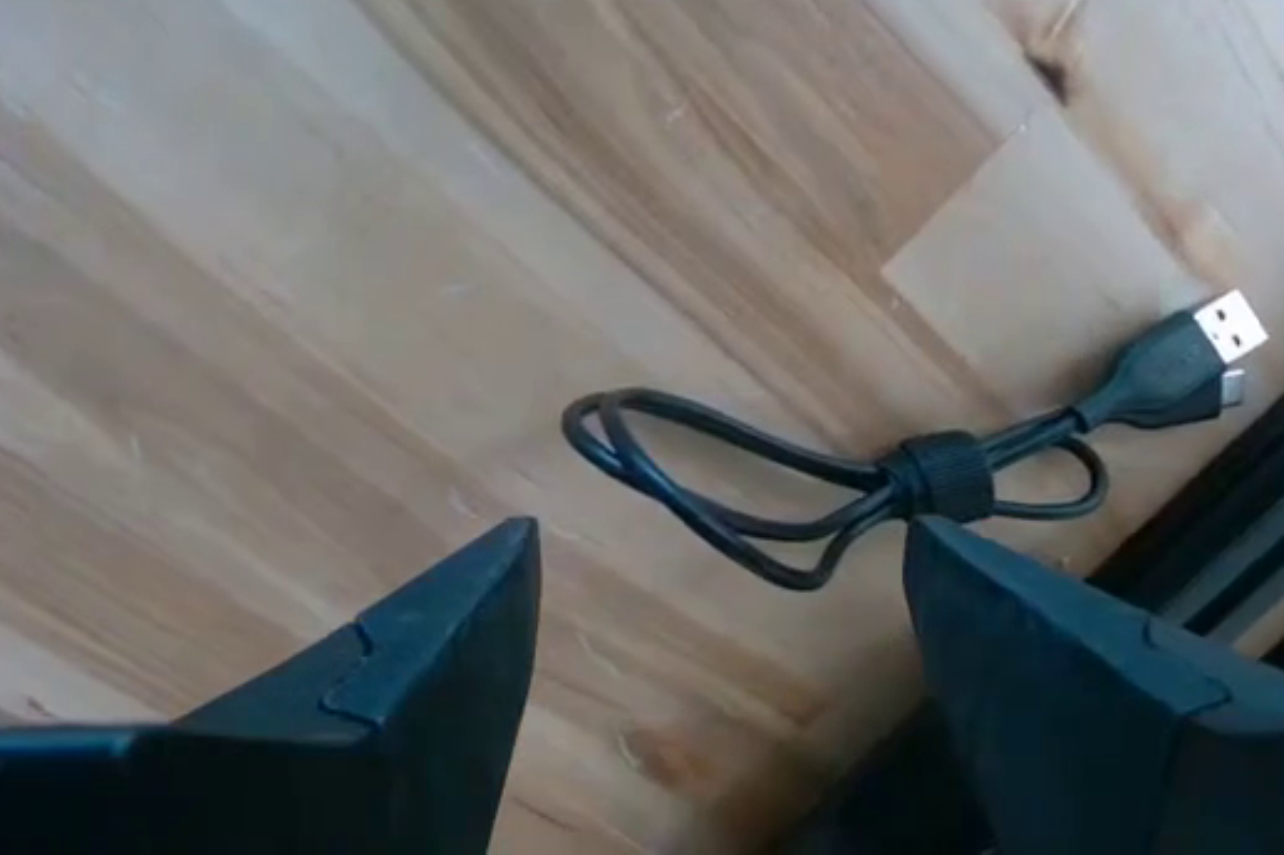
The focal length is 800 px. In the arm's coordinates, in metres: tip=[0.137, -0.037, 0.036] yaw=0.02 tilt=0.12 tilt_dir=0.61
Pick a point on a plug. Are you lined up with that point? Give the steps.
Plug: pixel (1171, 385)
Where the gripper would land: (689, 431)
Error right in the image ~ 0.100 m
Error up in the image ~ 0.007 m
Image right, in the arm's axes = (cos(yaw), sin(yaw)) = (cos(0.02), sin(0.02)) = (1.000, 0.020)
Image up, in the arm's axes = (-sin(yaw), cos(yaw)) = (-0.020, 1.000)
Move = error right * image right + error up * image up = 0.100 * (1.000, 0.020) + 0.007 * (-0.020, 1.000) = (0.100, 0.009) m
Goal = tip + move = (0.137, -0.037) + (0.100, 0.009) = (0.237, -0.028) m
Distance to move = sqrt(0.100**2 + 0.009**2) = 0.100 m
Lined up (within 0.02 m)? 0.100 >= 0.02, so no
